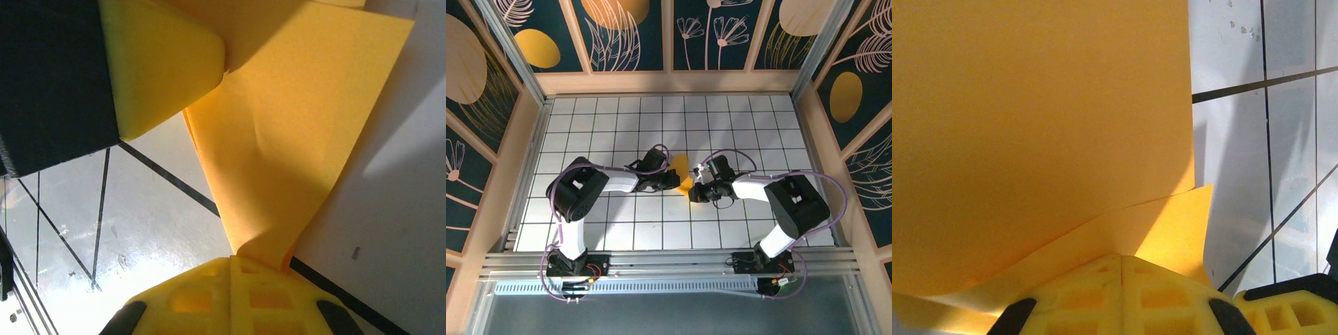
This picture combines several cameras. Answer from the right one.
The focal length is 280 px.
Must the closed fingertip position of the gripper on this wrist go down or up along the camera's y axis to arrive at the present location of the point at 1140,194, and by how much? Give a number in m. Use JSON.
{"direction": "up", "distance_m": 0.025}

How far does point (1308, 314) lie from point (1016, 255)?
0.403 feet

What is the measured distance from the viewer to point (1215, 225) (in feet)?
0.45

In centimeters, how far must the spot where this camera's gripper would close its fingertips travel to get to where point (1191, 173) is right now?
5.0

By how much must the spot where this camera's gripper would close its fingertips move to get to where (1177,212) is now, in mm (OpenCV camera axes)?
(24, -17, 17)

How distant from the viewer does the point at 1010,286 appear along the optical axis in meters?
0.07

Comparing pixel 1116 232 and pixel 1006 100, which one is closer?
pixel 1006 100

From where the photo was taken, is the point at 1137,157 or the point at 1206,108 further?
the point at 1206,108

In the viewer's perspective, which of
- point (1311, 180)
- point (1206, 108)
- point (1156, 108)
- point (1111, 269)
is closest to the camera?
point (1111, 269)

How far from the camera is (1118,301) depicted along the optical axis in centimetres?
6.3

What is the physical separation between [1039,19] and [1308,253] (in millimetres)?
288

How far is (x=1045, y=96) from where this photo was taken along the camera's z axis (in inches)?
2.86

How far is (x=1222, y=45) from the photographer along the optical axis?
131 mm

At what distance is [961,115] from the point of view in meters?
0.06

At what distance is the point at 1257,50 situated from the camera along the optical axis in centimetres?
15.5

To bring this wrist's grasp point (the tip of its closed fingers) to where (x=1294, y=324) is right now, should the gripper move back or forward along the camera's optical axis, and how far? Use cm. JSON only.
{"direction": "forward", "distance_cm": 1.8}

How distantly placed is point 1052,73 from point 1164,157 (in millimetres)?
52

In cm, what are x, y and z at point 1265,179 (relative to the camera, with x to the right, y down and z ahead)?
(9.6, 0.6, 17.3)

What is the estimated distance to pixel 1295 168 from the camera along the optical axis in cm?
20.8

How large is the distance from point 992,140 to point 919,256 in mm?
29

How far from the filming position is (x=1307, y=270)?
0.25 meters

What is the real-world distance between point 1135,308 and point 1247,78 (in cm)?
13.9

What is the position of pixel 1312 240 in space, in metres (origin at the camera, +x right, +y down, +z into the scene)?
(0.183, 0.066, 0.252)

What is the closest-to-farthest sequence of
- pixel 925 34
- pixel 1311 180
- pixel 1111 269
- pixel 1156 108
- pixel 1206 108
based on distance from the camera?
pixel 925 34, pixel 1111 269, pixel 1156 108, pixel 1206 108, pixel 1311 180

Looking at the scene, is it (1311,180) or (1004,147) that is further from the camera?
(1311,180)

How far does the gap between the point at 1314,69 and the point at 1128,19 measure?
0.21 m

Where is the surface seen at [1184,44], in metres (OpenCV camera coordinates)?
(0.028, -0.050, 0.110)
